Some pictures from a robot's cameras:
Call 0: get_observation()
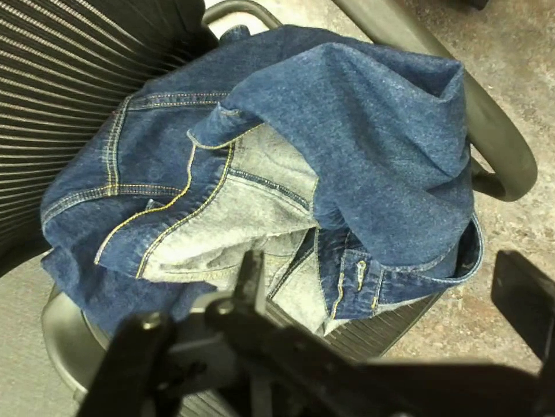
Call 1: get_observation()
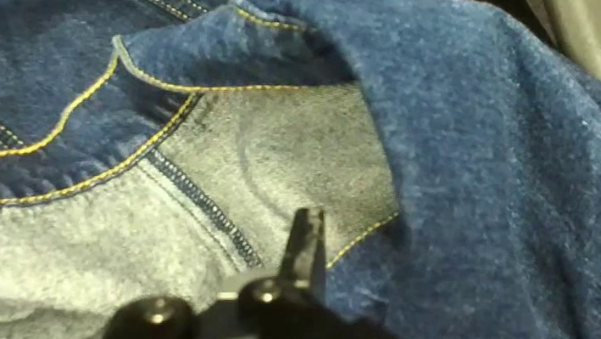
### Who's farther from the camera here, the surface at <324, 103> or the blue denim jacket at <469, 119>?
the surface at <324, 103>

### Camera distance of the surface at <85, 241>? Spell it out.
two hundred thirty-four millimetres

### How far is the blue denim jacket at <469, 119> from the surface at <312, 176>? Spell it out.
one hundred three millimetres

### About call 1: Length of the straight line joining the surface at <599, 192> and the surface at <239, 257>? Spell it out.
one hundred thirty-eight millimetres

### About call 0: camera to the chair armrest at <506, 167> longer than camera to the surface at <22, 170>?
no

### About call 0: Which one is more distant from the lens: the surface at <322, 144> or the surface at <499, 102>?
the surface at <499, 102>

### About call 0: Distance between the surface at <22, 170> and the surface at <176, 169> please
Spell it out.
one hundred thirty-nine millimetres

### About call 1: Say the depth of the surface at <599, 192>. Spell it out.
one hundred seventy-five millimetres

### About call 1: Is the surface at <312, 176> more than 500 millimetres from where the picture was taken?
no

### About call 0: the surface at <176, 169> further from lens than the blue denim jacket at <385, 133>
yes

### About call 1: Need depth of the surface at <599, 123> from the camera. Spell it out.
one hundred seventy-six millimetres

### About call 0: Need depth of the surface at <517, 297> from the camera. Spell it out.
one hundred thirty-nine millimetres

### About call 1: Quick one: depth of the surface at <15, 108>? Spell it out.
two hundred seventy-seven millimetres

